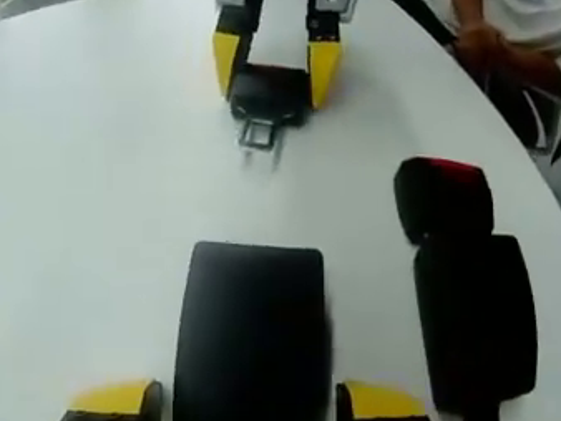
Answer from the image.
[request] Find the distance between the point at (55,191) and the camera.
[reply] 17.8 cm
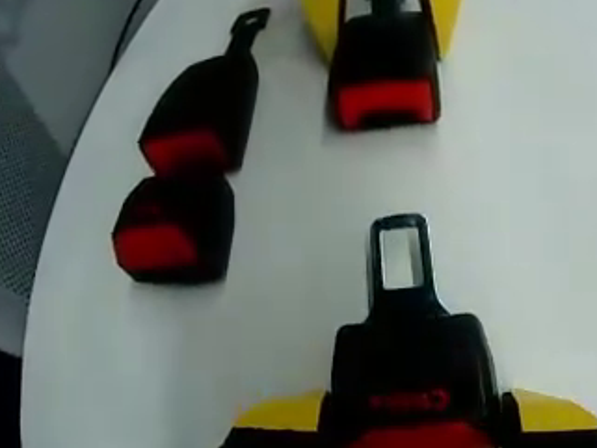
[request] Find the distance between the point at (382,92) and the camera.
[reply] 16.1 cm
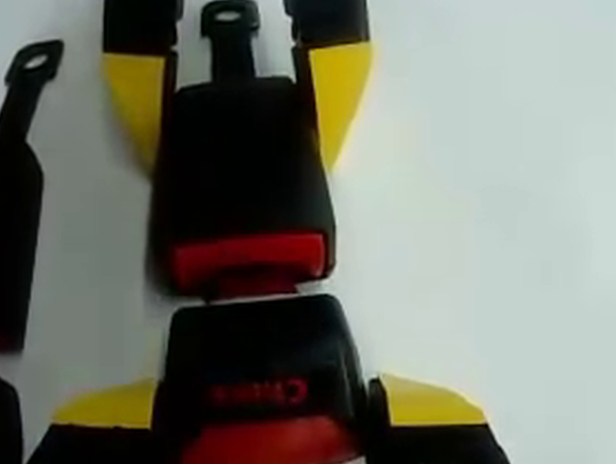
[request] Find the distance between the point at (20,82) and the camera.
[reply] 17.3 cm
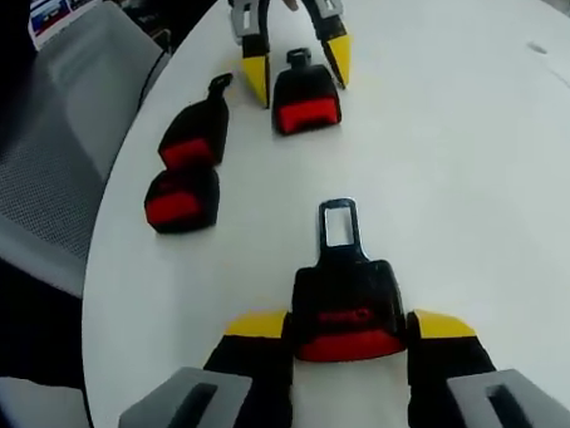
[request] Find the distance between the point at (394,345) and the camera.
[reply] 9.6 cm
